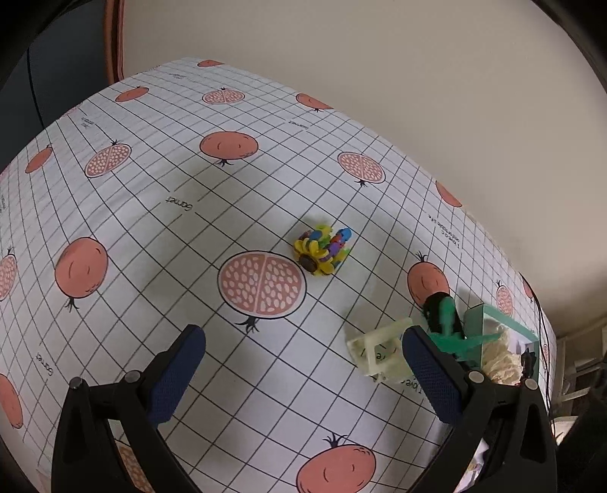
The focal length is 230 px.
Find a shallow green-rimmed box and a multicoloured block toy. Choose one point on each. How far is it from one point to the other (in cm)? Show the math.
Shallow green-rimmed box: at (488, 319), depth ≈ 22.5 cm
Multicoloured block toy: at (321, 252), depth ≈ 17.4 cm
Difference in the image plane ≈ 24.1 cm
Depth difference = 22.5 − 17.4 = 5.1 cm
Distance = √(difference in the image plane² + depth difference²) = √(24.1² + 5.1²) = 24.6 cm
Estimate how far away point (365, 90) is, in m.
0.327
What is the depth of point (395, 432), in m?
0.155
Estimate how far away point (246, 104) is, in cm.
29.9
